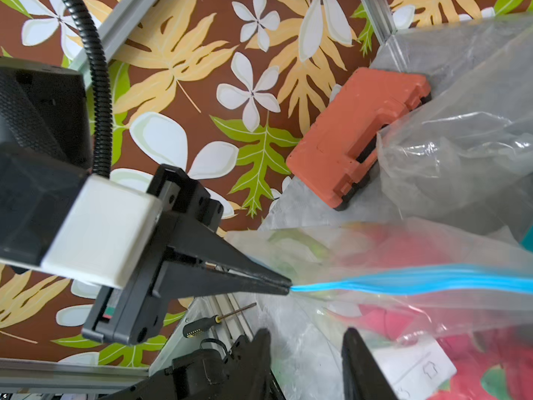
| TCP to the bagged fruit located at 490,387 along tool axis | 46 millimetres |
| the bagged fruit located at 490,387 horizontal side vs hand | right |
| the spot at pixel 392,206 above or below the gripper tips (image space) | above |
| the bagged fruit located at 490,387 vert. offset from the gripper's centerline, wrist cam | down: 110 millimetres |
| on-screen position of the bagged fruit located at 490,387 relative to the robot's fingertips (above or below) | below |
